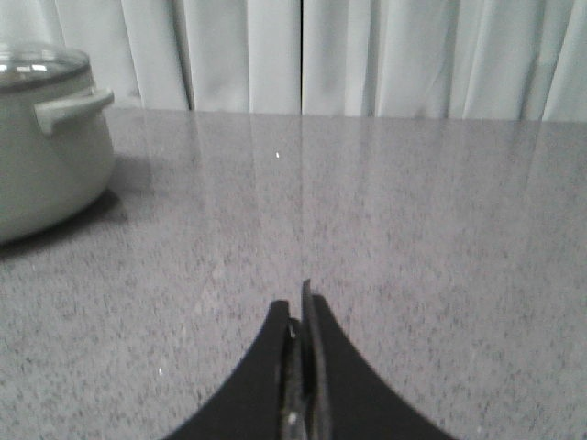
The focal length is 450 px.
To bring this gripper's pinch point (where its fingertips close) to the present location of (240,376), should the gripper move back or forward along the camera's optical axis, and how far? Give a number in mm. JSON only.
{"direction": "back", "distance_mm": 38}

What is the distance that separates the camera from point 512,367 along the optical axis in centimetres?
27.3

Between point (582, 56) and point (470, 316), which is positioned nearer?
point (470, 316)

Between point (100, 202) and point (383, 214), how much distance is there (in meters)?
0.293

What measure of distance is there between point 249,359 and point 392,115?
720 millimetres

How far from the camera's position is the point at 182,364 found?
10.89 inches

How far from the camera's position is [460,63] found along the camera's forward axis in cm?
70.8

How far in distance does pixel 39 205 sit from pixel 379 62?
21.42 inches

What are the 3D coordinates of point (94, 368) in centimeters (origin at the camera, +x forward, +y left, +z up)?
(27.4, 11.8, -9.6)

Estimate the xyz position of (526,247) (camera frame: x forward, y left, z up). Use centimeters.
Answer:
(39.3, -20.3, -3.3)

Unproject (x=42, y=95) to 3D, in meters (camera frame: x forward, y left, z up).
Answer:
(0.364, 0.198, 0.091)

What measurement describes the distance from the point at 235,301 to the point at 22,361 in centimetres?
13.7

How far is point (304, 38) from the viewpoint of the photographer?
0.718 metres

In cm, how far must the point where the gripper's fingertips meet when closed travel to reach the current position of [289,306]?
1.3

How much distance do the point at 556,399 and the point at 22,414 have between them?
29.2cm

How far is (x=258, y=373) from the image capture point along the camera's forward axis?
3.12 inches

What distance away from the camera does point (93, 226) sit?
430 millimetres

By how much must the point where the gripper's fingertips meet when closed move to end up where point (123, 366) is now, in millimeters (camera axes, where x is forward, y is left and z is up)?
(160, 105, -63)

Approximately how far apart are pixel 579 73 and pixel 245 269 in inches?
24.78

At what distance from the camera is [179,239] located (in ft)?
1.334

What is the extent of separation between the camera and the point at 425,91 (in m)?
0.733

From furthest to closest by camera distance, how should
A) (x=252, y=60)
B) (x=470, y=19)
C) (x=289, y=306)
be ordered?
(x=252, y=60) > (x=470, y=19) > (x=289, y=306)

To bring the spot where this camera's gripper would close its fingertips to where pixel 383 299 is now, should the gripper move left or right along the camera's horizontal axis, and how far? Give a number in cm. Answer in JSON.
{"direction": "right", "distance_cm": 6.5}

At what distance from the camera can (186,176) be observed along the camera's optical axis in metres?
0.538

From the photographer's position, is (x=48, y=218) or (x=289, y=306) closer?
(x=289, y=306)

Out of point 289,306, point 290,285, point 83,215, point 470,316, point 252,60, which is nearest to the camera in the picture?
point 289,306

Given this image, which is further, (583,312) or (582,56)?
(582,56)
